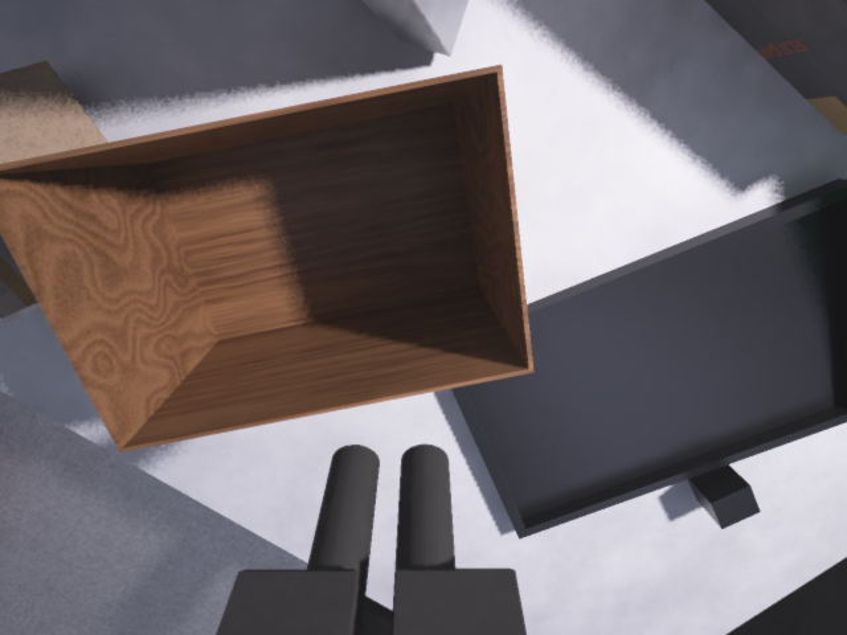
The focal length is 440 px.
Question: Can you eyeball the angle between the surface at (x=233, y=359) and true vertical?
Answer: 0°

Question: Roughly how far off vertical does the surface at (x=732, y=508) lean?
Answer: 90°

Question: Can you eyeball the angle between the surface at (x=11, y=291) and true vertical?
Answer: 0°

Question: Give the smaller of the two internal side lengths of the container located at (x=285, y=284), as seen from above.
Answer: 9.1 centimetres

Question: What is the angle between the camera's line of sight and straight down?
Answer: 22°

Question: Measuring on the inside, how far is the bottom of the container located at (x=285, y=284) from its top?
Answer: 9.1 centimetres

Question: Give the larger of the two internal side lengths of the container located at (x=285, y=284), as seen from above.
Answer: 14.2 centimetres

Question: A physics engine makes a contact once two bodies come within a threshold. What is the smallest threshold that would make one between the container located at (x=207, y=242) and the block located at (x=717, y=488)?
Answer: 19.5 centimetres

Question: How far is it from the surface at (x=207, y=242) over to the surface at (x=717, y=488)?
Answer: 33.0 centimetres

